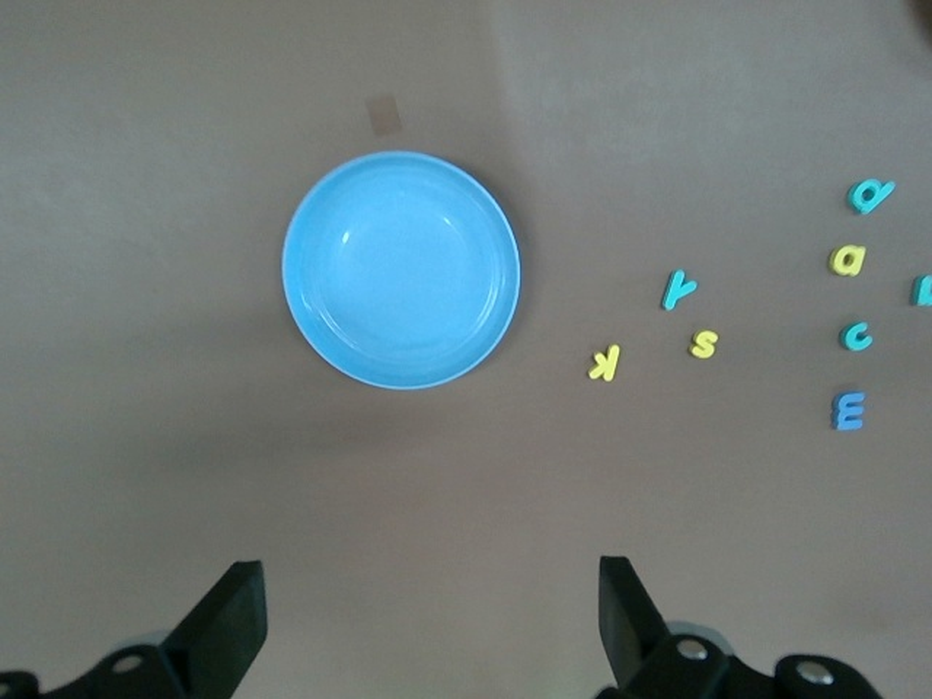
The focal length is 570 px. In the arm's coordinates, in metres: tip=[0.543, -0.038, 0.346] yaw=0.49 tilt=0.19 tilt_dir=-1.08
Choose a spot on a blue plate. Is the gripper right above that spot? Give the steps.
Blue plate: at (402, 268)
Going straight down, the gripper lands at: (458, 316)
Gap right in the picture ≈ -0.047 m
Gap up in the picture ≈ 0.043 m
Picture right, in the arm's axes = (cos(yaw), sin(yaw)) = (cos(0.49), sin(0.49)) = (0.882, 0.471)
Picture up, in the arm's axes = (-sin(yaw), cos(yaw)) = (-0.471, 0.882)
Move = gap right × picture right + gap up × picture up = -0.047 × (0.882, 0.471) + 0.043 × (-0.471, 0.882) = (-0.062, 0.016) m
New position = tip + move = (0.543, -0.038) + (-0.062, 0.016) = (0.481, -0.022) m
Distance to move = √((-0.062)² + 0.016²) = 0.064 m
Lined up (within 0.02 m)? 0.064 ≥ 0.02, so no
